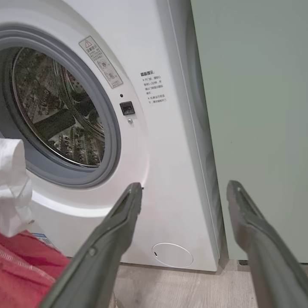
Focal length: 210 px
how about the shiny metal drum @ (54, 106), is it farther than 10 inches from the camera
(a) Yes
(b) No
(a) Yes
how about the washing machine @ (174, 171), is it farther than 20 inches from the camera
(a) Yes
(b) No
(b) No
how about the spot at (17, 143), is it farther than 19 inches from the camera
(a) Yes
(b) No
(b) No
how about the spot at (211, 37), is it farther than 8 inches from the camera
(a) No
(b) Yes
(b) Yes
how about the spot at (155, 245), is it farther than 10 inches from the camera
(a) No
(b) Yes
(b) Yes
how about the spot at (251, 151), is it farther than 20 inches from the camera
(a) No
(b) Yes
(a) No
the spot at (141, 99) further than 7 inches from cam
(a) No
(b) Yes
(b) Yes
